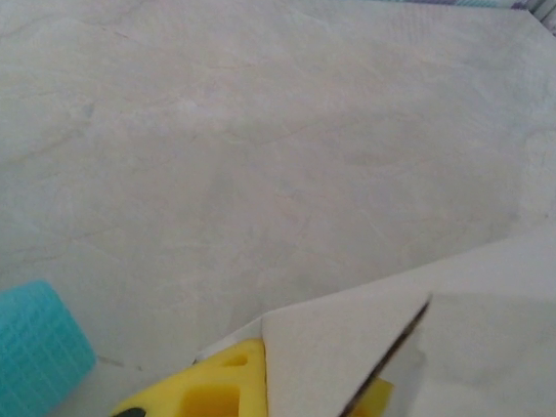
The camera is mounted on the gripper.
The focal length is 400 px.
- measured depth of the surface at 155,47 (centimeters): 26.4
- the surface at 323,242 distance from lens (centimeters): 22.2
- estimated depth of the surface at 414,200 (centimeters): 26.5
